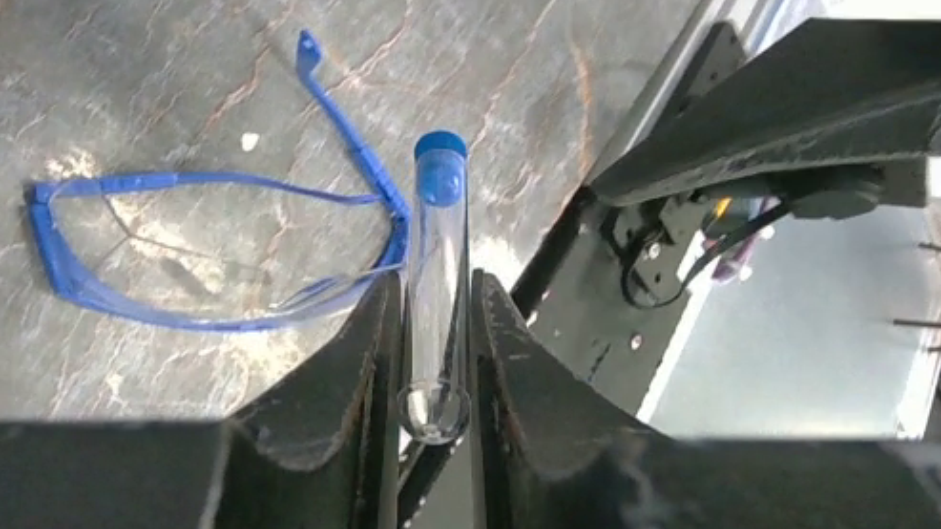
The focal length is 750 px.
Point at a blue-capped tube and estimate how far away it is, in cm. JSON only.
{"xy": [432, 403], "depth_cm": 12.1}
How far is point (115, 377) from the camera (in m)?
0.25
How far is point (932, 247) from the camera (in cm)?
80.4
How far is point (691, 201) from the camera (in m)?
0.47
